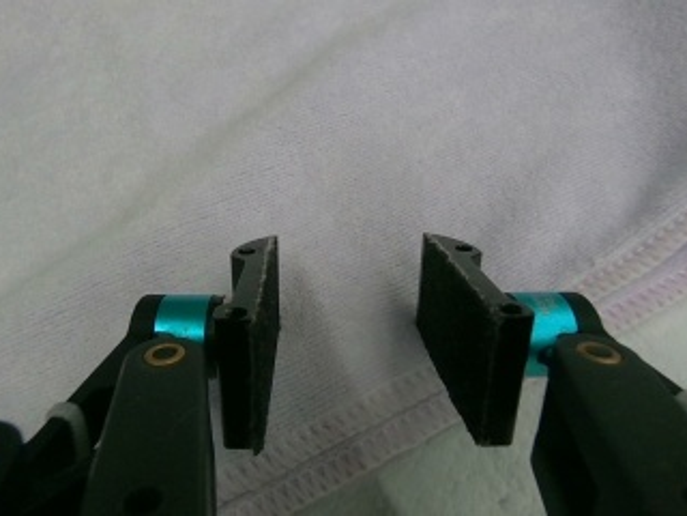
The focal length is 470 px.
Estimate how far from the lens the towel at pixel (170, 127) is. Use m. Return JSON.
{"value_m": 0.145}
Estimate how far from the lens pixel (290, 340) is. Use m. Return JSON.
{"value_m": 0.111}
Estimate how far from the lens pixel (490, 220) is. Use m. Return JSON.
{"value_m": 0.129}
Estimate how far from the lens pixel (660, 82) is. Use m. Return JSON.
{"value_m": 0.149}
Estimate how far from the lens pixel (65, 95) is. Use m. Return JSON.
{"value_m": 0.152}
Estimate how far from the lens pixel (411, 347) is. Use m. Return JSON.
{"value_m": 0.106}
